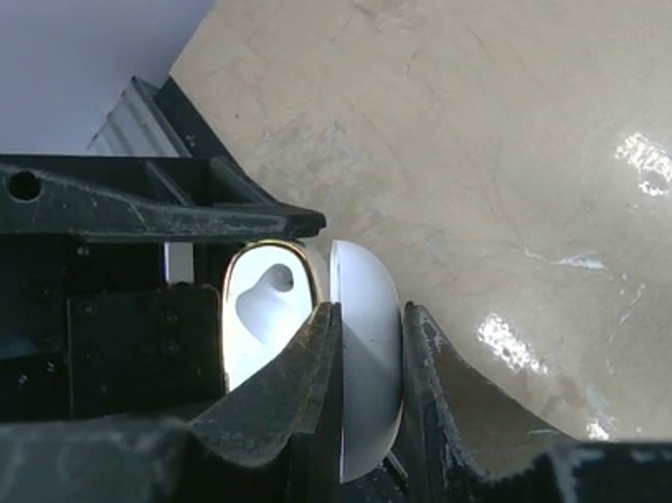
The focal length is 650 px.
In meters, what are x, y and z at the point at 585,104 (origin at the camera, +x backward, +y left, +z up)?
(-0.349, -0.138, 0.081)

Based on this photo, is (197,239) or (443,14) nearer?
(197,239)

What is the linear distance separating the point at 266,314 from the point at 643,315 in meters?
0.221

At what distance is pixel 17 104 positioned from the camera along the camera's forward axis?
0.674 metres

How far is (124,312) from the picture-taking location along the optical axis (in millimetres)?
214

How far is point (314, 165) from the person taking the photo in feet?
1.589

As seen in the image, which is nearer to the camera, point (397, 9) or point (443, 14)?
point (443, 14)

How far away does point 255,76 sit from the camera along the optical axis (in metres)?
0.568

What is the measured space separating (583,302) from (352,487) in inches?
6.73

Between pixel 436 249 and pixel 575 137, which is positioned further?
pixel 436 249

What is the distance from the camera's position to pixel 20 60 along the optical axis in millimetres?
650

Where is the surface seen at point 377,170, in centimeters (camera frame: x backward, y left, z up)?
(-44.1, -2.8, 5.5)

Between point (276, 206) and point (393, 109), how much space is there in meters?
0.296

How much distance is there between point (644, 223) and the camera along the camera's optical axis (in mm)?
310

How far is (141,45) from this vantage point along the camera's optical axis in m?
0.695

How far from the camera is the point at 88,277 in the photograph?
8.61 inches

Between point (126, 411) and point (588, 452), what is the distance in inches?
8.04

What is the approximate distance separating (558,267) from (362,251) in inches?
8.65

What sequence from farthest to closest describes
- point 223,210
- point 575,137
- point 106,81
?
point 106,81, point 575,137, point 223,210

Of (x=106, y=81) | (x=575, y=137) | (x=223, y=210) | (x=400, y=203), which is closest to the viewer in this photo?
(x=223, y=210)

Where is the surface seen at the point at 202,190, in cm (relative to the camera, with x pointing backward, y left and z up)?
(-21.3, 4.3, 2.0)

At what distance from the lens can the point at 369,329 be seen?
13.4 centimetres

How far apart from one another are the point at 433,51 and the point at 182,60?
0.319m
